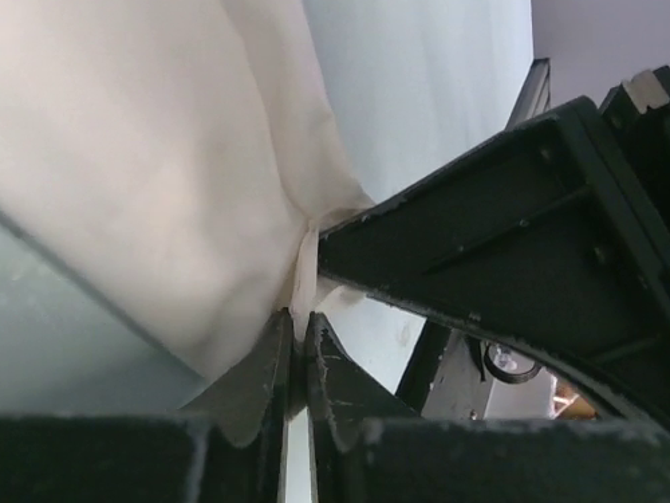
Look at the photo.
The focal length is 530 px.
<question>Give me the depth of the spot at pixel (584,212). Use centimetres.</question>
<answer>Roughly 13.8 cm.</answer>
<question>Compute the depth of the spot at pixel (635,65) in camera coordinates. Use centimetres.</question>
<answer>The spot at pixel (635,65) sits about 59.6 cm away.</answer>
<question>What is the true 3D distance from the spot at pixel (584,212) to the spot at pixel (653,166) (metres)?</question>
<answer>Roughly 0.018 m in a straight line.</answer>
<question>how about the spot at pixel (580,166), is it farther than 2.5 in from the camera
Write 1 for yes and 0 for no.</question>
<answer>1</answer>
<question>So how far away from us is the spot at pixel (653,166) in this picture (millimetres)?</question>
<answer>I'd say 131 mm.</answer>
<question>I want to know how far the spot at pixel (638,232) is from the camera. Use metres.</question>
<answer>The camera is 0.126 m from the spot at pixel (638,232).</answer>
